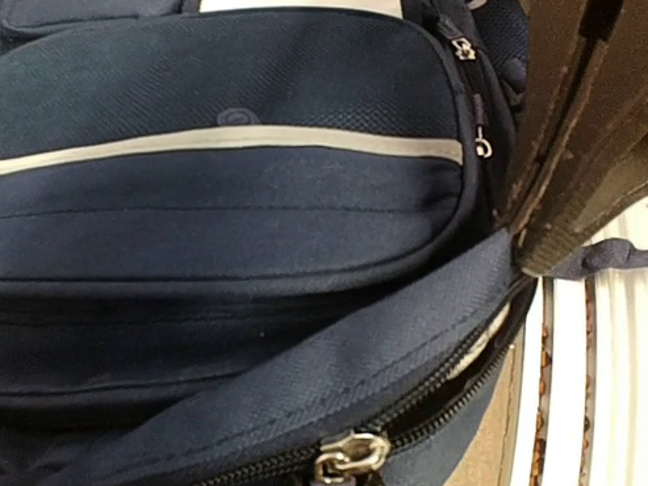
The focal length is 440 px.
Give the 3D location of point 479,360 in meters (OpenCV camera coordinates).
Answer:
(0.038, 0.029, 0.101)

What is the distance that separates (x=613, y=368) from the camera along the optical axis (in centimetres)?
19.5

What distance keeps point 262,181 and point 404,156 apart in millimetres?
46

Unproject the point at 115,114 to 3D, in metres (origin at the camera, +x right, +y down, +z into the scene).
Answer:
(-0.080, -0.050, 0.153)

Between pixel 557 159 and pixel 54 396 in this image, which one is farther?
pixel 54 396

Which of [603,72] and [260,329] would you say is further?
[260,329]

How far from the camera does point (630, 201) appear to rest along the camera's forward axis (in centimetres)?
9.3

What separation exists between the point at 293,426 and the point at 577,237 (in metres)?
0.077

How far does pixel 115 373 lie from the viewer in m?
0.110

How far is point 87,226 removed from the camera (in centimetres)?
12.3

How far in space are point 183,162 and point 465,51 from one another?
160 millimetres

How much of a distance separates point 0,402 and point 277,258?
96 millimetres

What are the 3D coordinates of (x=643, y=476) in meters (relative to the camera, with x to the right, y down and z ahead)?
(0.169, 0.120, 0.168)

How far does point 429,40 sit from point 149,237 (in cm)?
14.7

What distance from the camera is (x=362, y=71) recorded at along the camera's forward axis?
0.549 ft

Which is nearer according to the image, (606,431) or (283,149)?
(283,149)

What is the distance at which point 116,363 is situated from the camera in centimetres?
11.2

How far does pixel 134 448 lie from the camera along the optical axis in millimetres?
85

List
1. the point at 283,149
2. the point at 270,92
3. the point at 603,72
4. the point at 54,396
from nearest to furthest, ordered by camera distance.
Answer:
the point at 603,72
the point at 54,396
the point at 283,149
the point at 270,92

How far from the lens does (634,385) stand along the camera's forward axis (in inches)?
7.52

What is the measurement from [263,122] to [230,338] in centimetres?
7.4

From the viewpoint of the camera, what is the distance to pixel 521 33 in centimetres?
23.7

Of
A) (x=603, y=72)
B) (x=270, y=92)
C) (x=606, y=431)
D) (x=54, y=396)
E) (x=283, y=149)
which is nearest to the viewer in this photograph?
(x=603, y=72)
